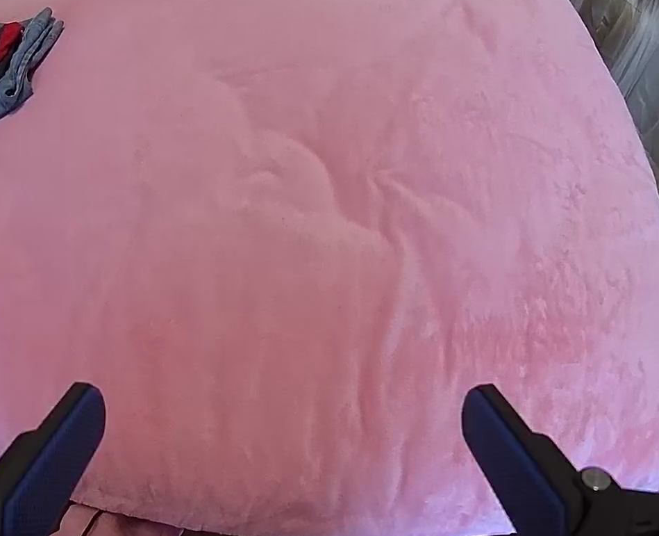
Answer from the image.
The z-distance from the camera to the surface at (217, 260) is 40.2 centimeters.
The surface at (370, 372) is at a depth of 36.5 centimeters.
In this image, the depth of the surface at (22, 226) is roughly 41.8 centimeters.
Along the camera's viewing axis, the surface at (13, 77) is 47.9 centimeters out.
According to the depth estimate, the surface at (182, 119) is 47.1 centimeters from the camera.
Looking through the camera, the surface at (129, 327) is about 37.4 centimeters away.
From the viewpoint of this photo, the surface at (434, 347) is 37.4 centimeters away.
